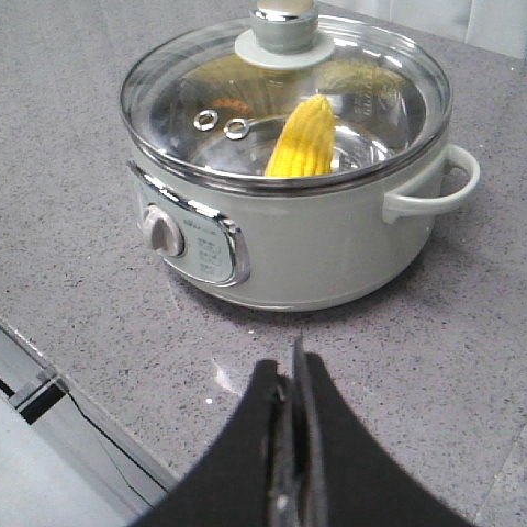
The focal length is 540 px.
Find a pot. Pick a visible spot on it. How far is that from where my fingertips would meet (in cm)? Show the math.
Where the fingertips would meet: at (293, 399), depth ~ 11.7 cm
Pot: at (311, 242), depth ~ 34.8 cm
Forward = object depth - fingertip depth = 34.8 - 11.7 = 23.1 cm
Right of the fingertips ~ 1.7 cm
Down from the fingertips ~ -3.8 cm
Straight-line distance = sqrt(forward**2 + right**2 + down**2) = sqrt(23.1**2 + 1.7**2 + (-3.8)**2) = 23.5 cm
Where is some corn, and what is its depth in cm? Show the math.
Position in the image: (303, 148)
Edges: (281, 134), (333, 139)
Span in the image = sqrt((333 - 281)**2 + (139 - 134)**2) = 52 px
Physical span ~ 4.3 cm
Distance from the camera = focal length * physical span / span in the image = 540 * 4.3 / 52 = 44.7 cm
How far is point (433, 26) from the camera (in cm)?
73.9
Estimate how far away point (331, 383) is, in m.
0.097
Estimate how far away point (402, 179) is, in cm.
34.0
